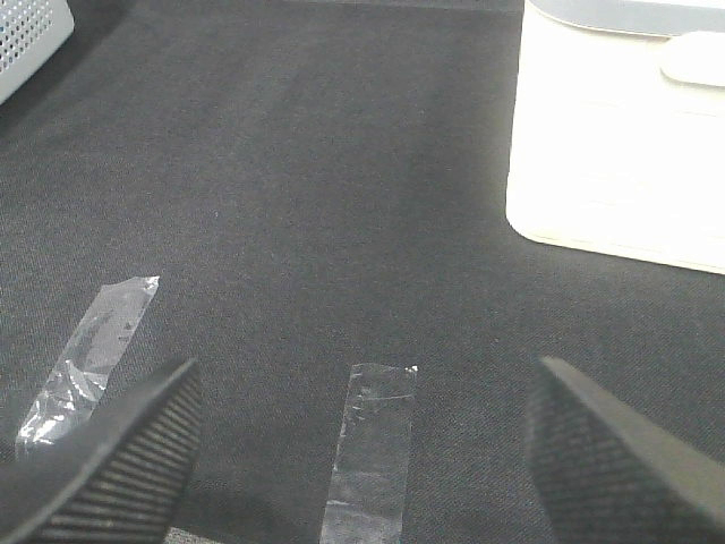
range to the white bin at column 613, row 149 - 361 millimetres
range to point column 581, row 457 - 98 millimetres
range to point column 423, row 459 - 349 millimetres
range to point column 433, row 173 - 513 millimetres
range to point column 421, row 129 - 554 millimetres
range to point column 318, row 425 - 366 millimetres
